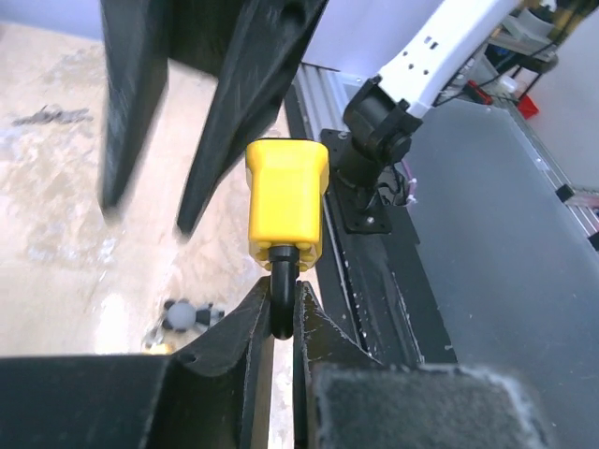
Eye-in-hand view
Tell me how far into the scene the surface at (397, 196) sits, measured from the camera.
Looks like 54.9 cm.
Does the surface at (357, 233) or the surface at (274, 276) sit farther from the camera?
The surface at (357, 233) lies farther out.
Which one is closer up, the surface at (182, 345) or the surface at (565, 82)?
The surface at (182, 345) is closer.
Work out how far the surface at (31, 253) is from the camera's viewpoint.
34.0 cm, roughly.
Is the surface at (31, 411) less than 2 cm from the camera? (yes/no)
no
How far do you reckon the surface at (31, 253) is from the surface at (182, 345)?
Roughly 16.7 cm in a straight line.
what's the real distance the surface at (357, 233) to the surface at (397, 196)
That's roughly 10.9 cm.
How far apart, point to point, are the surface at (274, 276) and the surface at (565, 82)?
Approximately 250.1 cm.
